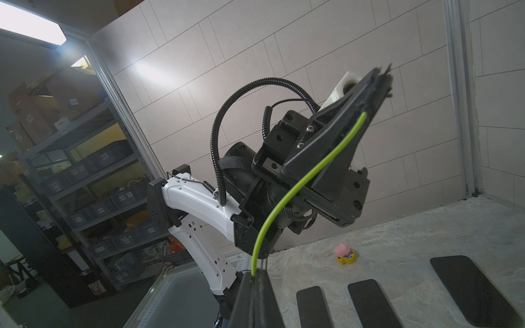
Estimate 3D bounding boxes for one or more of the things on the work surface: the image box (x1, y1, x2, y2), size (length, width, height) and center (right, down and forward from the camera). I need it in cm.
1. pink and yellow toy: [334, 242, 357, 264], [5.6, 2.8, 4.1], [25.5, 26.0, 56.0] cm

